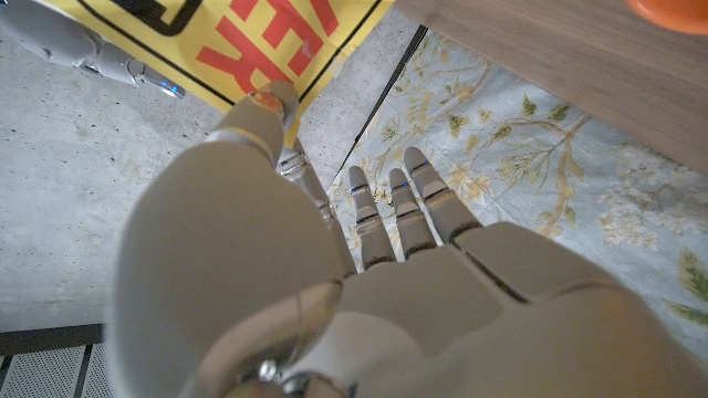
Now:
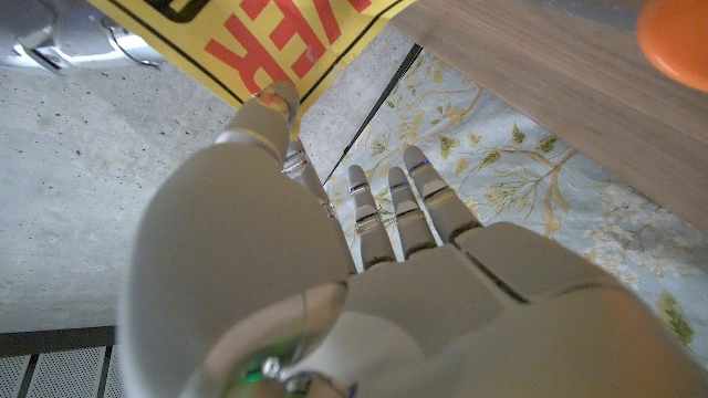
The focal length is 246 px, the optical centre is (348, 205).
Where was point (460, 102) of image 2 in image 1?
[468, 79]
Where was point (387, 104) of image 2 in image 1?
[395, 89]
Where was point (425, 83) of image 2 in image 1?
[432, 64]
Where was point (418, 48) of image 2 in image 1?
[424, 28]
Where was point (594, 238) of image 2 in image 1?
[610, 202]
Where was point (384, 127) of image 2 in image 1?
[393, 112]
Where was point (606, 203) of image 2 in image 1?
[622, 167]
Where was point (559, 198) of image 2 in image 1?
[572, 165]
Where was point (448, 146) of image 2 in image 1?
[458, 124]
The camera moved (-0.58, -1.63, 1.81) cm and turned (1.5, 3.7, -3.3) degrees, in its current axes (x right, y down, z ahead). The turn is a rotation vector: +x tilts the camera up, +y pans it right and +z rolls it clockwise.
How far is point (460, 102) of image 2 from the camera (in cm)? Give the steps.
Same point in image 1: (468, 79)
Lens distortion: small, but non-square pixels can throw off triangulation
Depth by eye ≈ 54.1 cm
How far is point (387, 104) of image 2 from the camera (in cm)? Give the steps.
Same point in image 1: (395, 89)
Lens distortion: small, but non-square pixels can throw off triangulation
Depth by eye ≈ 69.9 cm
